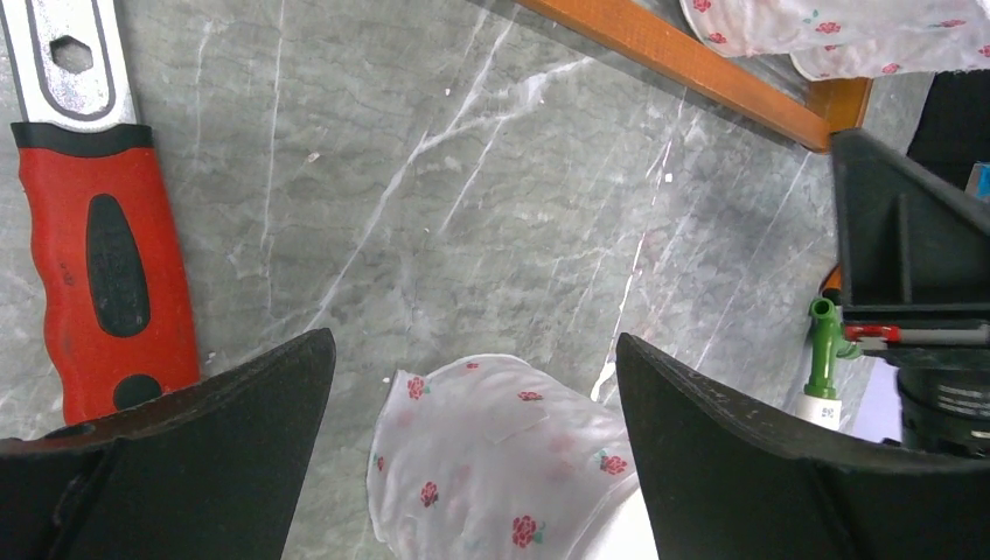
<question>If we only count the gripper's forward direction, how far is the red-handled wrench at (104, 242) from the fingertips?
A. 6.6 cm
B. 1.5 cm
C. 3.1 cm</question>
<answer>B. 1.5 cm</answer>
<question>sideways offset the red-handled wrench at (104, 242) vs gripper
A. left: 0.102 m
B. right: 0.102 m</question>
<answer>A. left: 0.102 m</answer>
